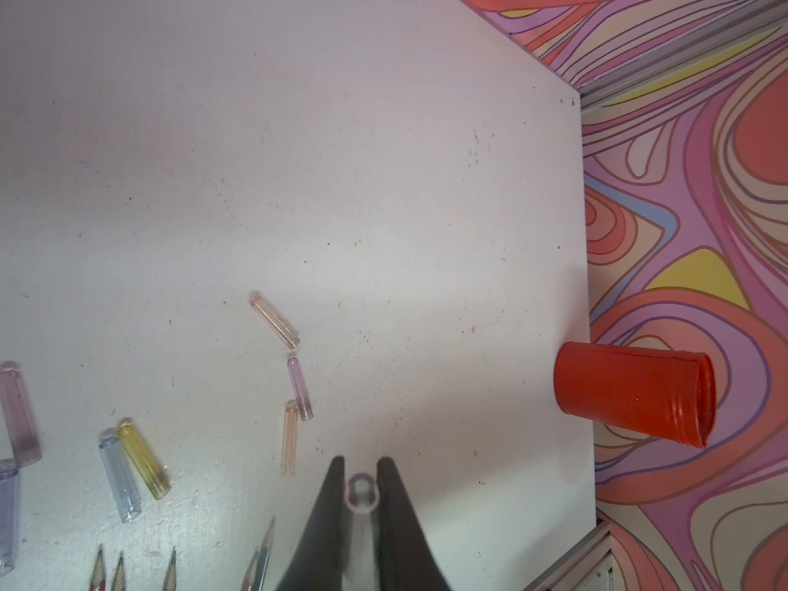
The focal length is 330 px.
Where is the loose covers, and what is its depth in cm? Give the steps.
Position in the image: (145, 461)
Edges: (119, 424), (166, 494)
Size in the image = √((166 - 119)² + (494 - 424)²) = 84 px
Actual size ≈ 5.2 cm
Distance from the camera = focal length · actual size / size in the image = 330 · 5.2 / 84 = 20.4 cm
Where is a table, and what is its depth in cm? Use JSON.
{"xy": [244, 153], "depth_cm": 25.3}
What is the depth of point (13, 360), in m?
0.178
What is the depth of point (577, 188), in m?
0.568
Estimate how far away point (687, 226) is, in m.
0.511
